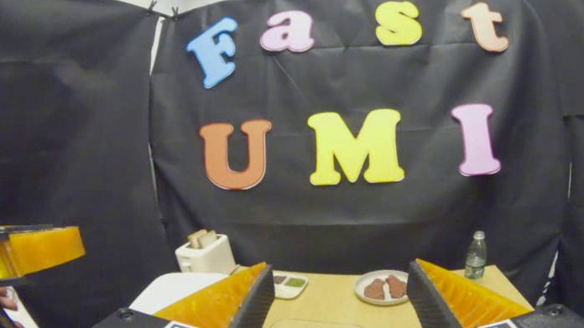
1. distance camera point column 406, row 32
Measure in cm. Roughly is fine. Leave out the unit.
94
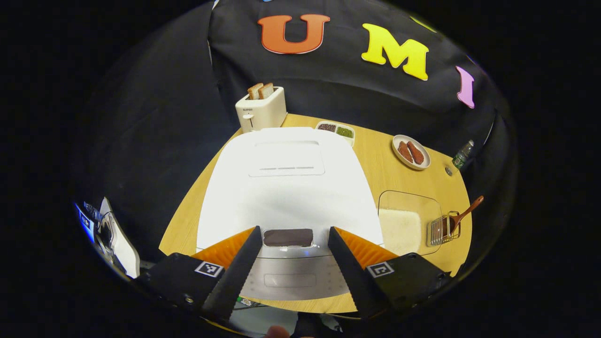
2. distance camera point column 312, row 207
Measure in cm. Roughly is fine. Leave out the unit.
16
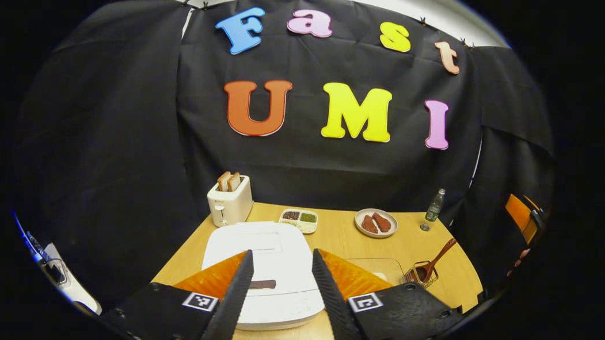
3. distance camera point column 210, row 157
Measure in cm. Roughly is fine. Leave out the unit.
84
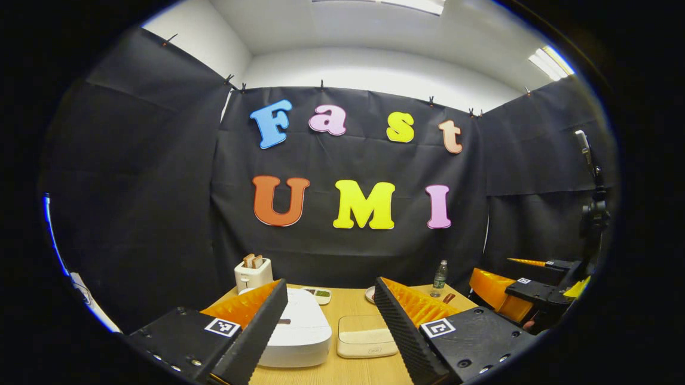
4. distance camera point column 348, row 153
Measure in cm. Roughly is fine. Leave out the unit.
103
